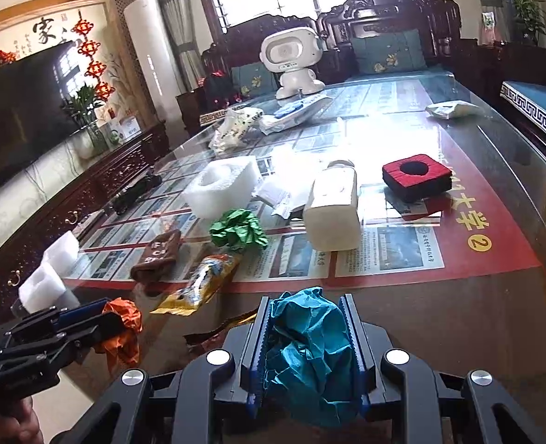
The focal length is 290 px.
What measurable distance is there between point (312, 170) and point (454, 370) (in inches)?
14.20

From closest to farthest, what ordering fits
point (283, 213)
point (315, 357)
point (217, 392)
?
point (217, 392), point (315, 357), point (283, 213)

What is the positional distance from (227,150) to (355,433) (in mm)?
663

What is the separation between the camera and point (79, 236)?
1.805 feet

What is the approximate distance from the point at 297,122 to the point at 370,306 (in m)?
0.58

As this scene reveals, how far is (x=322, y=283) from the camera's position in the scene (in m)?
0.24

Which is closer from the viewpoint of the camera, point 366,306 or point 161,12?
point 366,306

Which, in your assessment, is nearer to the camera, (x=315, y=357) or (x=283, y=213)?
(x=315, y=357)

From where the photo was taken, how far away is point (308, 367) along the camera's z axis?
8.5 centimetres

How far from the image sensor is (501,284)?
0.561ft

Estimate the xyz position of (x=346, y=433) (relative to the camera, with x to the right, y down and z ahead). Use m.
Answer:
(0.041, 0.129, 0.134)

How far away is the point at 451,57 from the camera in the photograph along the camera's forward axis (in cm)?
126.6

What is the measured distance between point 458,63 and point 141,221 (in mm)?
1791

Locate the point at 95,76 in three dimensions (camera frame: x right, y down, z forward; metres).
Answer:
(-1.665, -1.333, 1.991)

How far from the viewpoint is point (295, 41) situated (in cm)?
99.2

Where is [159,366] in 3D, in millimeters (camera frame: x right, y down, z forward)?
(-106, 128, 219)

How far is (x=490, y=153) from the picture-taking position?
1.105 ft

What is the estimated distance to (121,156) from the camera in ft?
5.73

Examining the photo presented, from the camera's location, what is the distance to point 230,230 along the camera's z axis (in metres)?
0.30

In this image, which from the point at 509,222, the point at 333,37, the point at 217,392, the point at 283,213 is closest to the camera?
the point at 217,392

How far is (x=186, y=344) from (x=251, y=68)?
2.40 metres

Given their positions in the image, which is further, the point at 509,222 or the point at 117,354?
the point at 509,222

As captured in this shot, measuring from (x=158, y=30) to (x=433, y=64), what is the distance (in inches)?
95.15
